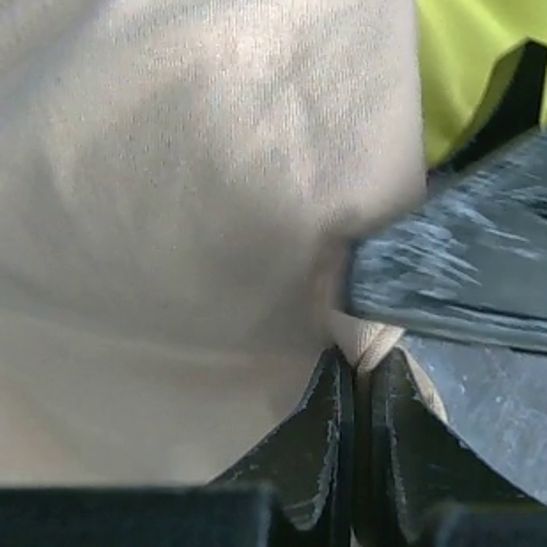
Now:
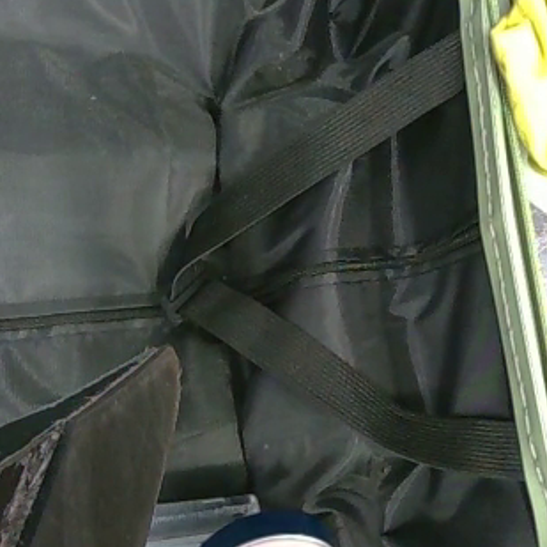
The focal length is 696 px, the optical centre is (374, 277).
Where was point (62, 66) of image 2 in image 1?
out of view
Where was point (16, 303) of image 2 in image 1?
out of view
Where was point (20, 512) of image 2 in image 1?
on the gripper
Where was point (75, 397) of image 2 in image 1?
on the gripper
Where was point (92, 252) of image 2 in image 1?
out of view
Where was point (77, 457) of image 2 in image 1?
on the gripper
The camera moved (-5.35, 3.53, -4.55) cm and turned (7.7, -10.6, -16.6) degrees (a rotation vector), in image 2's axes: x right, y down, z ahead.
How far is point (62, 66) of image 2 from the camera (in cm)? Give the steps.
Match in image 1: out of view, so can't triangulate
Estimated depth ~ 30.9 cm
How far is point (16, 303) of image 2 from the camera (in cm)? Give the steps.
Match in image 1: out of view, so can't triangulate
Estimated depth ~ 29.4 cm
